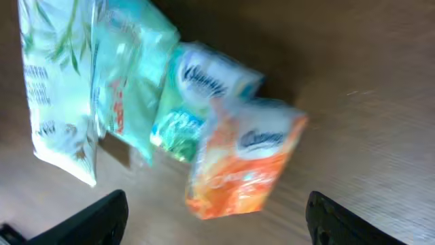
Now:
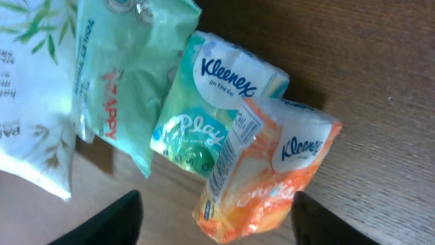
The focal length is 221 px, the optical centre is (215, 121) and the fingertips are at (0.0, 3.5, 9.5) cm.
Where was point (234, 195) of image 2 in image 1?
[207, 178]
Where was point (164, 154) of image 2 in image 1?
[161, 146]
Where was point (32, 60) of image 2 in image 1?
[60, 74]
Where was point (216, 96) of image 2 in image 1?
[196, 97]
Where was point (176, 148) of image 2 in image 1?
[170, 141]
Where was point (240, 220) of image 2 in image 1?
[217, 200]
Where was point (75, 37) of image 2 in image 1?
[93, 51]
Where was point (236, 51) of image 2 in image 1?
[211, 58]
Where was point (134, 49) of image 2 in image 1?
[132, 61]
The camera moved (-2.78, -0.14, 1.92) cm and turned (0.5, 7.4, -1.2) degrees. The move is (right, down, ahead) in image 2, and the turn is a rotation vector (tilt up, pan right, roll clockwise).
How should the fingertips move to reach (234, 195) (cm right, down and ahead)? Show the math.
Match in image 1: (207, 178)
Lens distortion: small
Without the rotation = (207, 178) rotated by (-0.5, -7.4, 1.2) degrees = (177, 180)
Shift in x = 177 - 234 = -57 px
Pixels from centre = 177 - 215 = -38 px
Depth = (focal length * move right - pixels from centre * move ahead) / shift = (221 * (-2.78) - (-38) * 1.92) / (-57) = (-614.38 - (-72.96)) / (-57) = -541.42 / (-57) = 9.5 cm
Right of the camera = (x - centre x) * depth / focal length = (234 - 215) * 9.5 / 221 = 0.8 cm
Down from the camera = (y - centre y) * depth / focal length = (195 - 121) * 9.5 / 221 = 3.2 cm
Offset = (right, down, depth) - fingertips = (0.8, 3.2, 9.5) - (0.0, 3.5, 9.5) = (0.8, -0.3, 0.0) cm
Between the fingers? yes
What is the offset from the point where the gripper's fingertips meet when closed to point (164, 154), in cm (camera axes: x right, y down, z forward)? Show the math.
Match in image 1: (161, 146)
Lens distortion: small
Without the rotation = (161, 146) rotated by (-0.5, -7.4, 1.2) degrees = (129, 148)
Shift in x = 129 - 164 = -35 px
Pixels from centre = 129 - 215 = -86 px
Depth = (focal length * move right - pixels from centre * move ahead) / shift = (221 * (-2.78) - (-86) * 1.92) / (-35) = (-614.38 - (-165.12)) / (-35) = -449.26 / (-35) = 12.8 cm
Right of the camera = (x - centre x) * depth / focal length = (164 - 215) * 12.8 / 221 = -3.0 cm
Down from the camera = (y - centre y) * depth / focal length = (154 - 121) * 12.8 / 221 = 1.9 cm
Offset = (right, down, depth) - fingertips = (-3.0, 1.9, 12.8) - (0.0, 3.5, 9.5) = (-3.0, -1.6, 3.3) cm
Between the fingers? no
